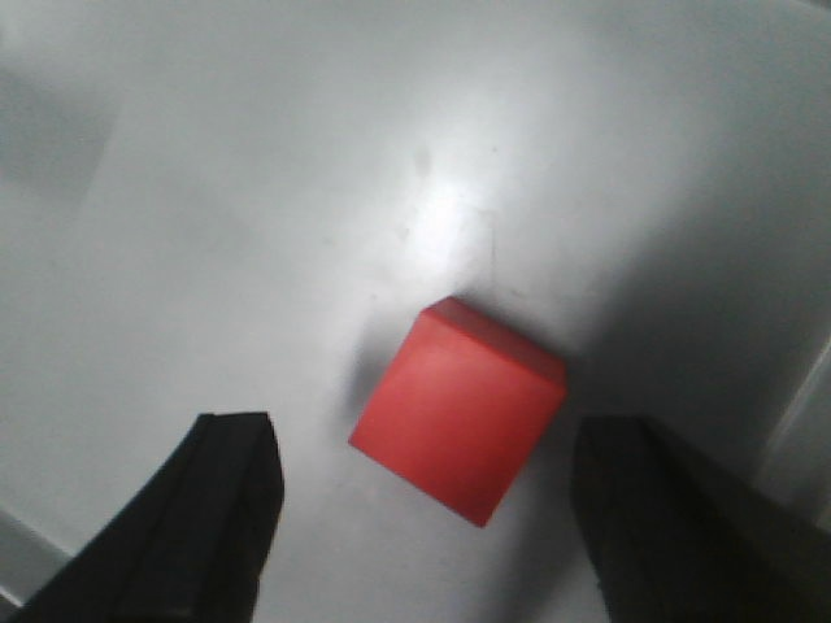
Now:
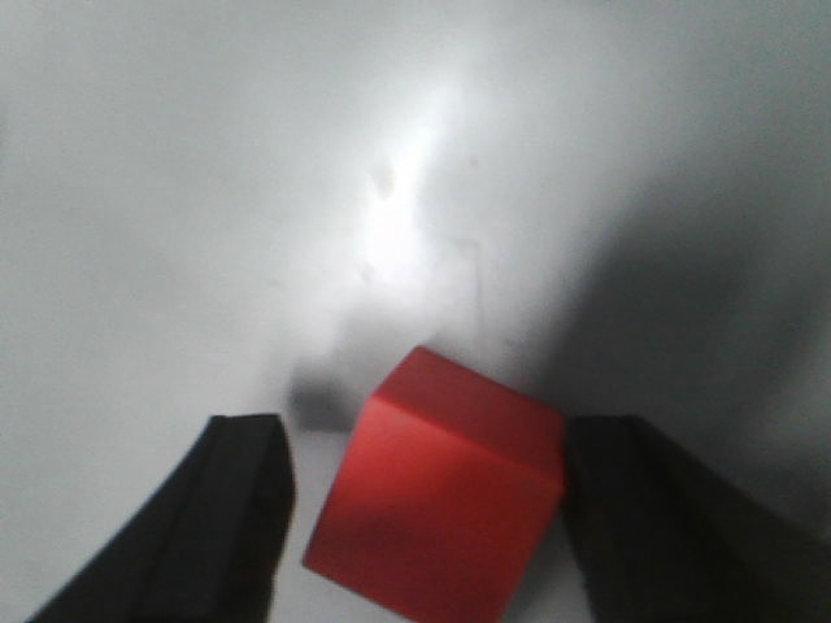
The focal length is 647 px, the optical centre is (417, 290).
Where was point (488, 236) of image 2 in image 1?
[503, 208]
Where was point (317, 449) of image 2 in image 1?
[353, 378]
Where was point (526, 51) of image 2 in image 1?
[540, 65]
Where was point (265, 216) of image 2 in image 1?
[324, 186]
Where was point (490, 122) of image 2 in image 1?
[509, 118]
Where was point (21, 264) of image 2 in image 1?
[118, 218]
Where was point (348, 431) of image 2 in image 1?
[380, 364]
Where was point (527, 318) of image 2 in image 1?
[531, 275]
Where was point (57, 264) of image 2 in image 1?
[149, 219]
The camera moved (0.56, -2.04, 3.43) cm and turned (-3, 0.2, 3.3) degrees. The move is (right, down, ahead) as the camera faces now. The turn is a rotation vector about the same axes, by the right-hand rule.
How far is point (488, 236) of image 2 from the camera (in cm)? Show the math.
In image 1: (503, 208)
Lens distortion: small
With the camera's turn undone = (503, 208) rotated by (3, -0.2, -3.3) degrees = (496, 169)
Parallax in y = 169 − 236 = -67 px
Pixels from centre = 169 − 290 = -121 px
Depth = (focal length × move down − pixels from centre × move ahead) ÷ parallax = (647 × (-2.04) − (-121) × 3.43) ÷ (-67) = (-1319.88 − (-415.03)) ÷ (-67) = -904.85 ÷ (-67) = 13.5 cm
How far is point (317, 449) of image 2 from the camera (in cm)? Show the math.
In image 1: (353, 378)
Lens distortion: small
With the camera's turn undone = (353, 378) rotated by (3, -0.2, -3.3) degrees = (355, 347)
Parallax in y = 347 − 449 = -102 px
Pixels from centre = 347 − 290 = 57 px
Depth = (focal length × move down − pixels from centre × move ahead) ÷ parallax = (647 × (-2.04) − 57 × 3.43) ÷ (-102) = (-1319.88 − 195.51) ÷ (-102) = -1515.39 ÷ (-102) = 14.9 cm
